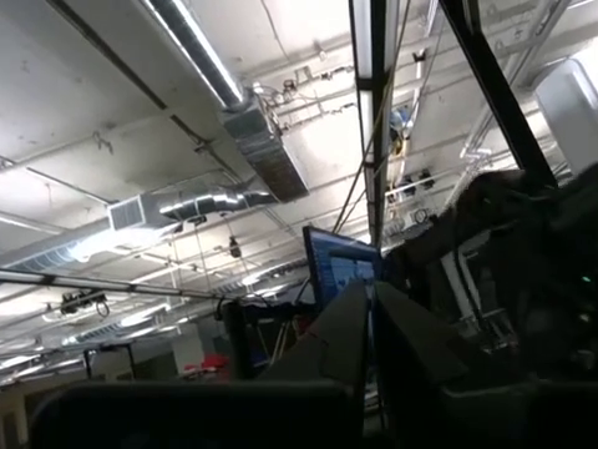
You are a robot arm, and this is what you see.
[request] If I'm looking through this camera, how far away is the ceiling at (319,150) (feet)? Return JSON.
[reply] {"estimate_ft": 12.4}
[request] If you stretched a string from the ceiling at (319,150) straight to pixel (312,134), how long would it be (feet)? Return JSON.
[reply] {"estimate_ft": 1.0}
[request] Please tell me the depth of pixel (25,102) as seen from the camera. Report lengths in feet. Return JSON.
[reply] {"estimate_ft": 8.3}
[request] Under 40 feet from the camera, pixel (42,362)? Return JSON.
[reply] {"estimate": true}
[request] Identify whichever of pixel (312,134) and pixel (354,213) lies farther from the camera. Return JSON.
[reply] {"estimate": "pixel (354,213)"}
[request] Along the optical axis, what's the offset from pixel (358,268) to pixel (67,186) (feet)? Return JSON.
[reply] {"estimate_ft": 7.0}
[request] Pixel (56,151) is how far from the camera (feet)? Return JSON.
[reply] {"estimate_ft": 9.9}
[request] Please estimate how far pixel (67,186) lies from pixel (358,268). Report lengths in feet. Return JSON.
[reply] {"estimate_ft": 9.8}
